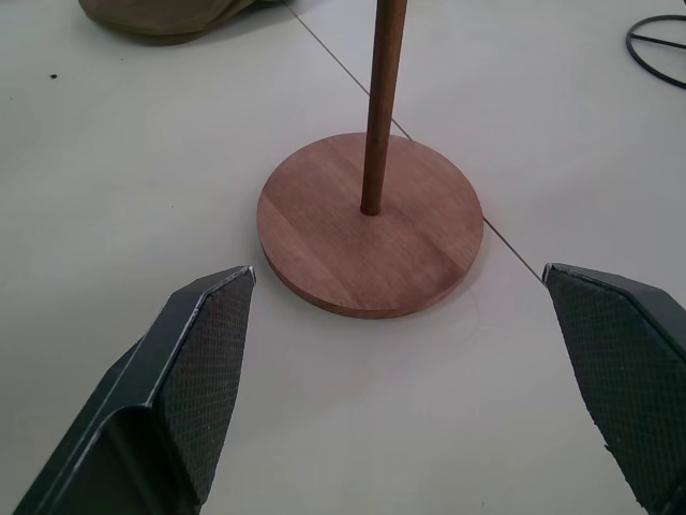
Q1. From the camera, how far is the surface at x=599, y=418? Use a full sentence.
A1. The camera sees the surface at x=599, y=418 at a depth of 8.0cm.

Q2. What distance is the surface at x=232, y=395 from the camera at? Use a full sentence.
A2. The camera is separated from the surface at x=232, y=395 by 8.5cm.

Q3. Which is the more faraway one, the surface at x=232, y=225 or the surface at x=386, y=428? Use a full sentence.
A3. Between the surface at x=232, y=225 and the surface at x=386, y=428, the more distant from the lens is the surface at x=232, y=225.

Q4. Could you estimate how far the surface at x=378, y=364 is from the camera? Use a full sentence.
A4. The surface at x=378, y=364 sits 22.3cm from the camera.

Q5. How far does the surface at x=475, y=258 lie from the point of view of this shot? Use a full sentence.
A5. The camera sees the surface at x=475, y=258 at a depth of 25.4cm.

Q6. From the viewpoint of this shot, is the surface at x=644, y=39 under 20cm away? Answer yes or no.
A6. No

